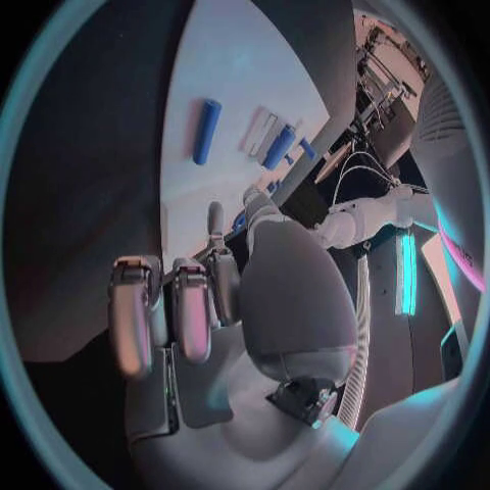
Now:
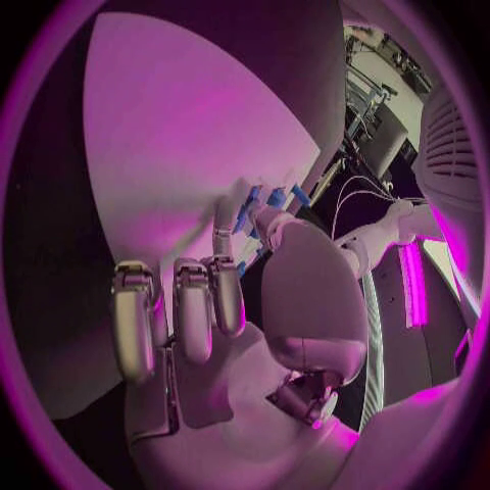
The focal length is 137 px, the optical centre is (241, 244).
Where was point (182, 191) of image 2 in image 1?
[225, 96]
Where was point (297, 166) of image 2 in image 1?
[307, 121]
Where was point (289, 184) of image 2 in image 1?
[299, 133]
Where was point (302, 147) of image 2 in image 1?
[313, 104]
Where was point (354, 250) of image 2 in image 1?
[352, 215]
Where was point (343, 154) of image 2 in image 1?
[353, 135]
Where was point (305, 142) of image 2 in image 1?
[316, 100]
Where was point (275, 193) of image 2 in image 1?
[287, 129]
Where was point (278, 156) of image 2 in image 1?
[292, 102]
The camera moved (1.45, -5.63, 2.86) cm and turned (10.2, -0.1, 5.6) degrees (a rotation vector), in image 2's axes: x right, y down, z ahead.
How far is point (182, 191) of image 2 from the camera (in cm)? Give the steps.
Match in image 1: (225, 96)
Lens distortion: too large to triangulate
Depth by eye: about 8.1 cm
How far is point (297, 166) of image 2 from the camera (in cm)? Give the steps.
Match in image 1: (307, 121)
Lens distortion: too large to triangulate
Depth by eye: about 21.0 cm
